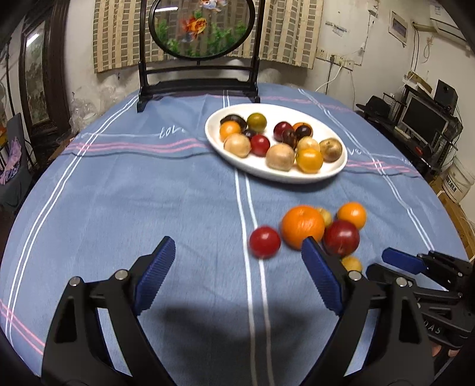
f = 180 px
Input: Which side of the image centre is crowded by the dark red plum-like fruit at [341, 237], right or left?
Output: Right.
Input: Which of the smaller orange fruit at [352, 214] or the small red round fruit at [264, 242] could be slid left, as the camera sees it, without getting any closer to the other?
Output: The small red round fruit.
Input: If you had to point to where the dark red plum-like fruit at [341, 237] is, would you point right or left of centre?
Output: Right.
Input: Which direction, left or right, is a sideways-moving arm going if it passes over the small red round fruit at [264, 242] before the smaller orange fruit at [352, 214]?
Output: Right.
